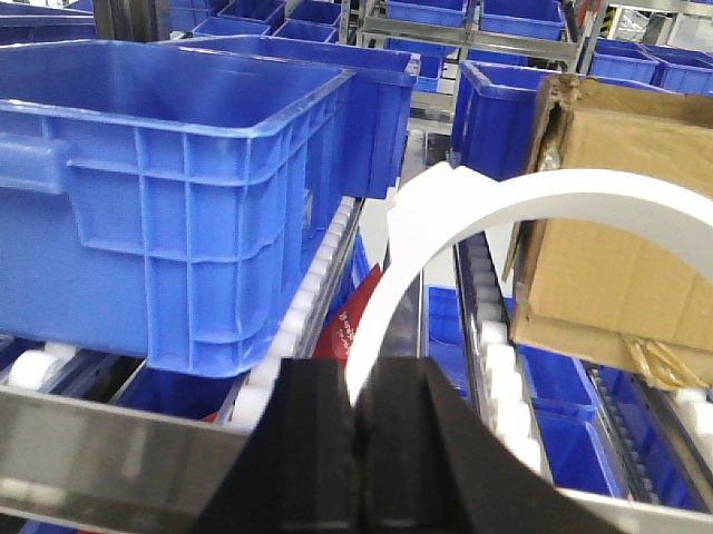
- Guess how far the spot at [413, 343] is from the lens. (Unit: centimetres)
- 50 centimetres
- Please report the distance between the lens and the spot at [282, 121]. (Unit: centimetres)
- 34 centimetres
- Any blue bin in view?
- Yes
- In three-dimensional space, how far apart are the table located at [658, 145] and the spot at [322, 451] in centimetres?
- Table not visible
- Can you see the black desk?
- No
